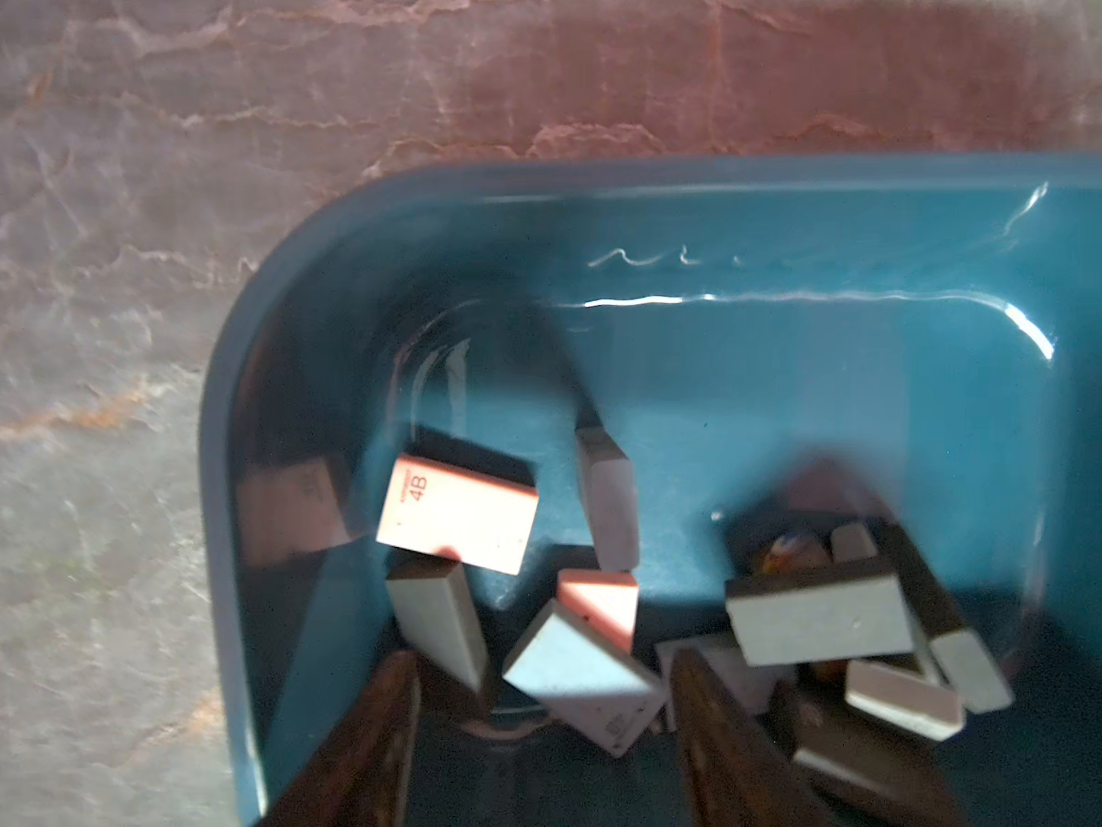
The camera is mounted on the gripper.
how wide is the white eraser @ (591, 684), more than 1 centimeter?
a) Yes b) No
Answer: a
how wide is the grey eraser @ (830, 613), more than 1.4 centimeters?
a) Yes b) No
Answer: a
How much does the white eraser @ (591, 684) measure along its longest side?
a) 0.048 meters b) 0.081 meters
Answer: a
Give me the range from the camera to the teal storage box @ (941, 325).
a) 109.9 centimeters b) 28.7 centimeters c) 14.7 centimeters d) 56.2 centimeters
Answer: c
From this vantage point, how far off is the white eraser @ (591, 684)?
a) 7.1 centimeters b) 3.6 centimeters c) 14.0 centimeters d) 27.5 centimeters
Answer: c
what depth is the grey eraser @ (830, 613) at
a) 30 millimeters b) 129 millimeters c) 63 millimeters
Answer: b
